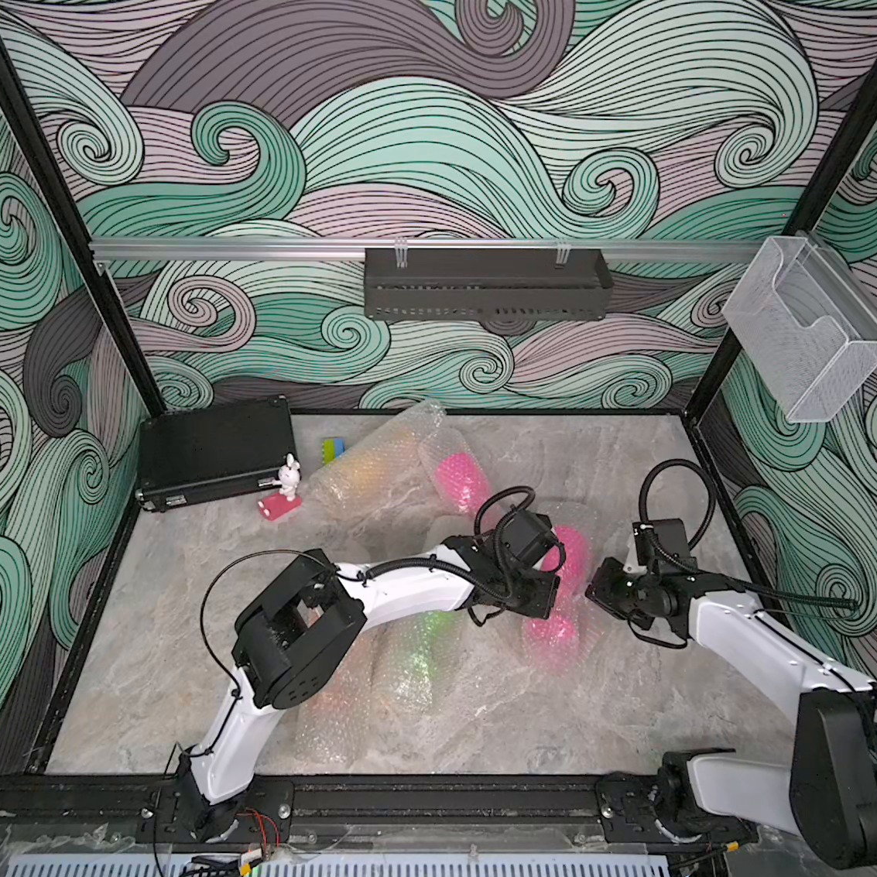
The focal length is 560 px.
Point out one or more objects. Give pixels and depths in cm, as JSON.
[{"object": "black front base rail", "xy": [626, 799], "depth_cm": 74.7}, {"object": "white bunny phone stand", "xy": [290, 476], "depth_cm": 102.9}, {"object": "black ribbed case", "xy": [244, 443], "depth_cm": 119.6}, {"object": "green toy brick", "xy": [330, 450], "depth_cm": 116.4}, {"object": "white slotted cable duct", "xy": [641, 872], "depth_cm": 70.8}]
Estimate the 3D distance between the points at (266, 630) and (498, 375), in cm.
84.0
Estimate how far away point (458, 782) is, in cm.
77.2
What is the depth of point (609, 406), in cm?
128.0
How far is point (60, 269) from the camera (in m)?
0.930
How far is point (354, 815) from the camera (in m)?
0.758
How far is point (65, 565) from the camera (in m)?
0.941
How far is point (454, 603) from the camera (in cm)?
63.3
